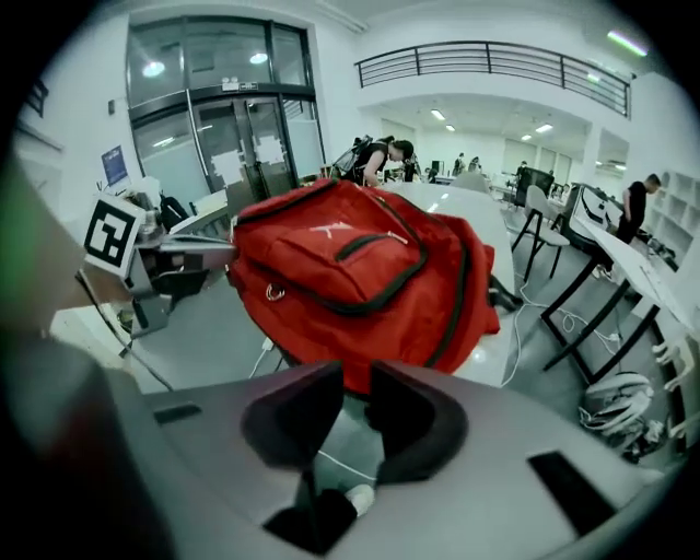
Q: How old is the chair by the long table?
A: can't tell from a photo
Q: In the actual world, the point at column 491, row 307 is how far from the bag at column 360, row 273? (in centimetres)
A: 16.5 cm
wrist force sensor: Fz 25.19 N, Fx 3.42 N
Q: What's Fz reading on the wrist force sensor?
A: Fz is reading 25.19 N.
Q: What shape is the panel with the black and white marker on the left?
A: It's roughly square.
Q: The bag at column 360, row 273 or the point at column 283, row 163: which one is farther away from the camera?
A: the point at column 283, row 163
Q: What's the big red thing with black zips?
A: a backpack
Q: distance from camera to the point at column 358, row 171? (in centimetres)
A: 132.2 cm
